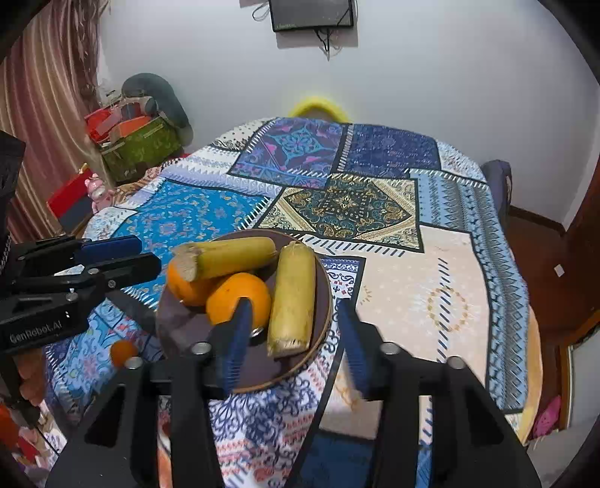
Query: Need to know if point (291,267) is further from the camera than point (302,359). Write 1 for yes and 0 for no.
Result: 1
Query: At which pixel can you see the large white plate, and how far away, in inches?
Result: large white plate not visible
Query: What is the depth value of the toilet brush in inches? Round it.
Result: not found
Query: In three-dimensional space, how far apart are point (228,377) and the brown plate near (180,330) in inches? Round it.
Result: 7
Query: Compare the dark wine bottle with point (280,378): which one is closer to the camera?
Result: no dark wine bottle in this image
